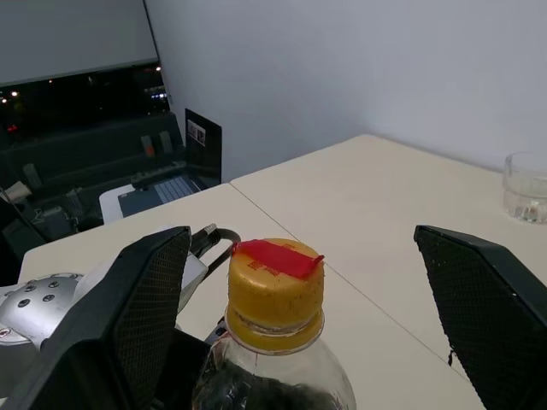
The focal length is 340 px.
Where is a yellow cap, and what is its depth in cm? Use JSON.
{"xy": [276, 301], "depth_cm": 8.2}
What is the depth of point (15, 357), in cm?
17.6
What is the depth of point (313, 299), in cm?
8.7
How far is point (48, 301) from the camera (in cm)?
19.4
